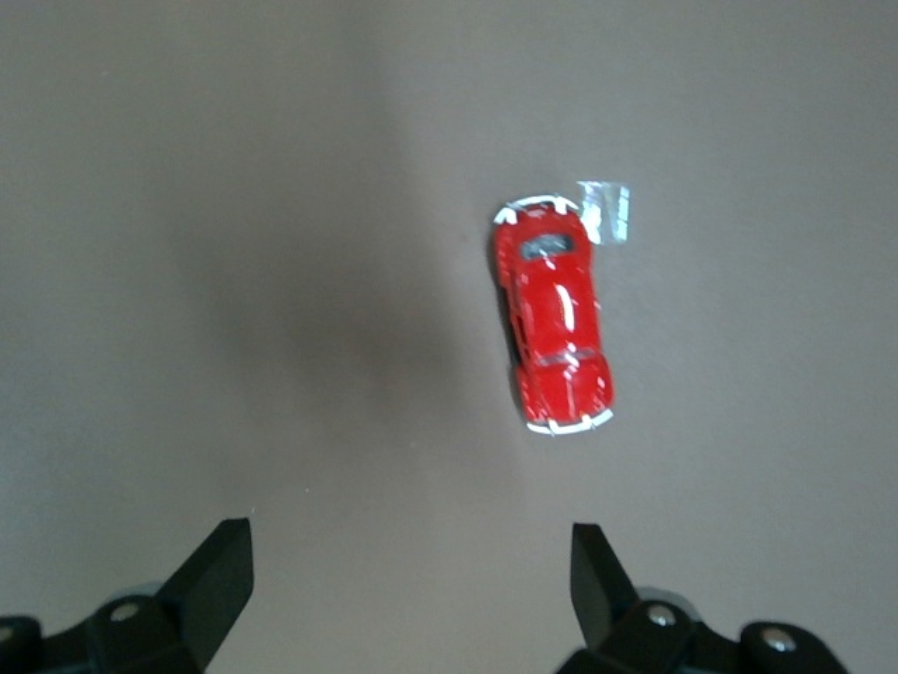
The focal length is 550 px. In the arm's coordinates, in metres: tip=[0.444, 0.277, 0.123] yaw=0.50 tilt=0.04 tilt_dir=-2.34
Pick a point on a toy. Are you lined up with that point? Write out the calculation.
Toy: at (543, 252)
Spot straight below the gripper: (438, 419)
Error right in the image ≈ 0.052 m
Error up in the image ≈ 0.088 m
Image right, in the arm's axes = (cos(yaw), sin(yaw)) = (cos(0.50), sin(0.50)) = (0.878, 0.479)
Image up, in the arm's axes = (-sin(yaw), cos(yaw)) = (-0.479, 0.878)
Move = error right · image right + error up · image up = 0.052 · (0.878, 0.479) + 0.088 · (-0.479, 0.878) = (0.004, 0.102) m
Target = tip + move = (0.444, 0.277) + (0.004, 0.102) = (0.448, 0.379) m
Length of the move = √(0.004² + 0.102²) = 0.102 m
Lined up (within 0.02 m)? 0.102 ≥ 0.02, so no
